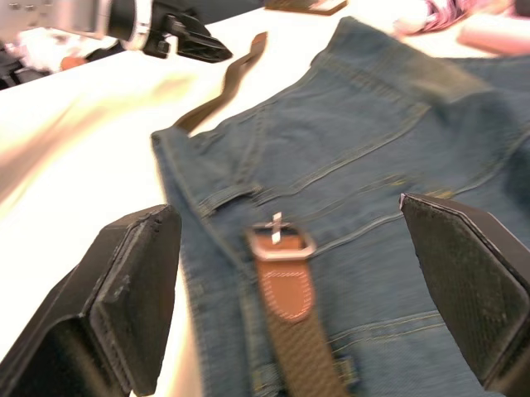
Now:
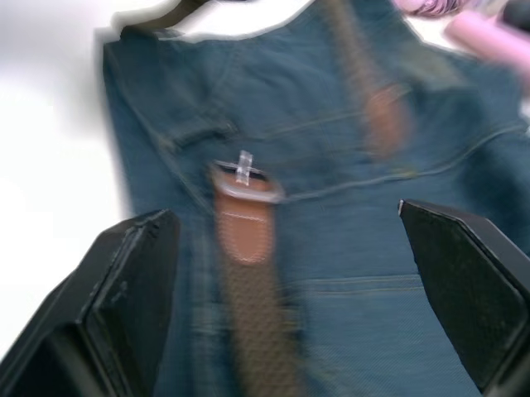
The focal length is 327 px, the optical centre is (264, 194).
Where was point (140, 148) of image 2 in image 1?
[183, 229]
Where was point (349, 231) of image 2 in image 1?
[393, 268]
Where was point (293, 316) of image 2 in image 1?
[349, 368]
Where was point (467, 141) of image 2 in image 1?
[502, 146]
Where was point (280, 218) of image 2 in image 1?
[319, 270]
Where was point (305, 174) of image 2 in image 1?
[337, 220]
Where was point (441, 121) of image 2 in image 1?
[469, 131]
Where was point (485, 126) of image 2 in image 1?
[518, 125]
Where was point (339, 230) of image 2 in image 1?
[381, 269]
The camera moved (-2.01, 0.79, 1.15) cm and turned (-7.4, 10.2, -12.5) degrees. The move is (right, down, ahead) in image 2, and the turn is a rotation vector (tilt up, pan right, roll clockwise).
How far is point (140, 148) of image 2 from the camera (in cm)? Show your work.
Match in image 1: (183, 229)
Lens distortion: small
Without the rotation = (183, 229) rotated by (7.4, -10.2, 12.5) degrees = (117, 162)
Disparity in x = 117 - 140 = -23 px
Pixels from centre = 117 - 264 = -147 px
Depth = (focal length × move right - pixels from centre × move ahead) / disparity = (327 × (-2.01) - (-147) × 1.15) / (-23) = (-657.27 - (-169.05)) / (-23) = -488.22 / (-23) = 21.2 cm
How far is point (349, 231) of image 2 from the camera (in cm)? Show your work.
Match in image 1: (393, 268)
Lens distortion: small
Without the rotation = (393, 268) rotated by (7.4, -10.2, 12.5) degrees = (315, 241)
Disparity in x = 315 - 349 = -34 px
Pixels from centre = 315 - 264 = 51 px
Depth = (focal length × move right - pixels from centre × move ahead) / disparity = (327 × (-2.01) - 51 × 1.15) / (-34) = (-657.27 - 58.65) / (-34) = -715.92 / (-34) = 21.1 cm
